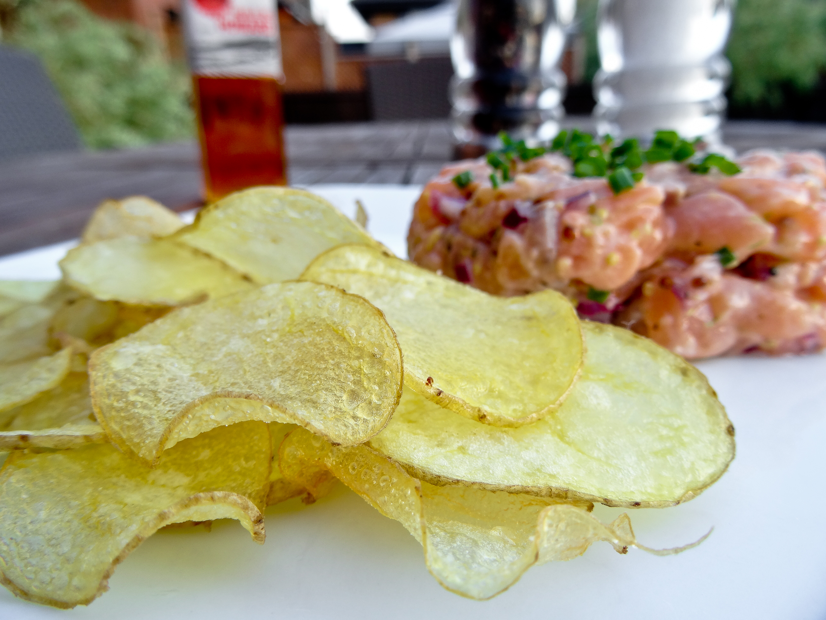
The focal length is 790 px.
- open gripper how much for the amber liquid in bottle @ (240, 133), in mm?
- about 42 millimeters
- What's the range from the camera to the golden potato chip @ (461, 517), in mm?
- about 138 millimeters
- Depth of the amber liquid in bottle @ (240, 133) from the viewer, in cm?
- about 29.7 centimeters
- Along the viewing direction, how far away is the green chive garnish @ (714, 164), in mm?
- about 192 millimeters
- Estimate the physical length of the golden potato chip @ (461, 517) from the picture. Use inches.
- about 2.9 inches
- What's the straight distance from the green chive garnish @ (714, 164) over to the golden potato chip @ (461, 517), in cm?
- about 11.0 centimeters
